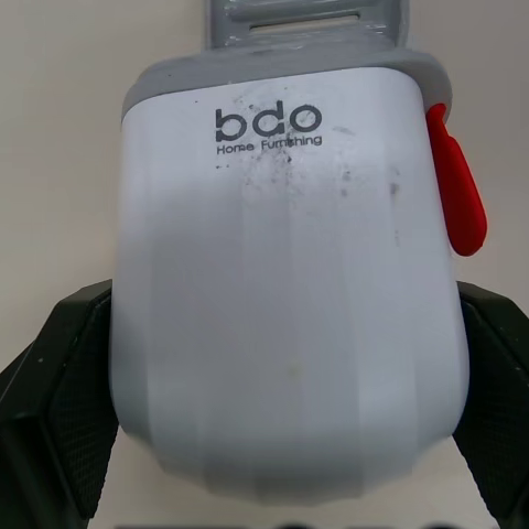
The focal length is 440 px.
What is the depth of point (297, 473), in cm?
6.4
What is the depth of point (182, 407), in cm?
6.7
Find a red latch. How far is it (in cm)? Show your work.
Location: (464, 214)
Endpoints: (443, 105), (472, 253)
Span in the image = sqrt((472 - 443)^2 + (253 - 105)^2) = 151 px
True span: about 3.1 cm
Depth = focal length * true span / span in the image = 440 * 3.1 / 151 = 9.0 cm
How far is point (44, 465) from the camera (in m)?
0.061
